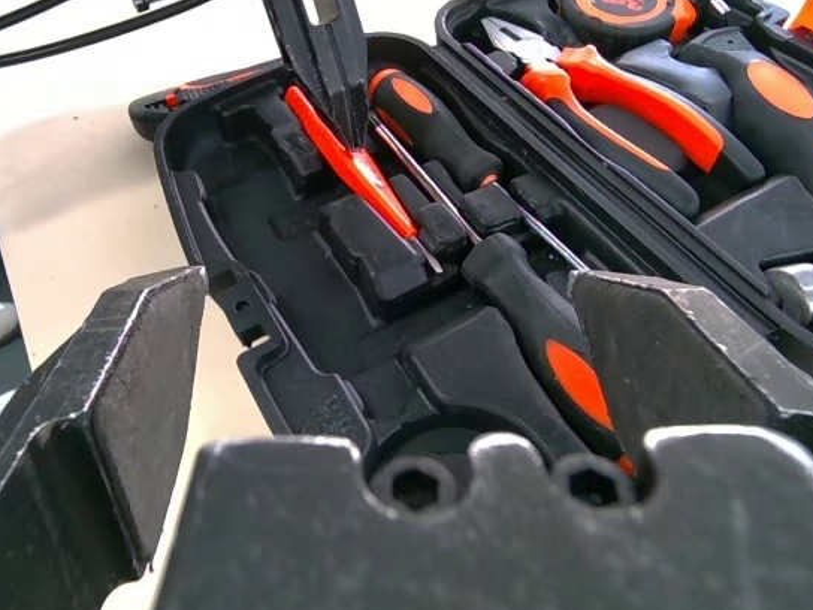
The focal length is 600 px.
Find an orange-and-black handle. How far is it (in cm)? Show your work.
Position in the image: (408, 108)
Edge pixels: (414, 149), (450, 113)
Size in the image = √((450 - 414)² + (149 - 113)²) = 51 px
Actual size ≈ 2.0 cm
Depth = focal length · actual size / size in the image = 600 · 2.0 / 51 = 23.5 cm
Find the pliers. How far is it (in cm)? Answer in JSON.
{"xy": [568, 78], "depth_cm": 24.4}
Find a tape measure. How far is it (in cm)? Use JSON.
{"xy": [617, 9], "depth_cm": 27.3}
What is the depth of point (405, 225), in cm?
21.4
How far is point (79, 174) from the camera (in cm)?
28.2
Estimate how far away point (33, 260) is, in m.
0.25
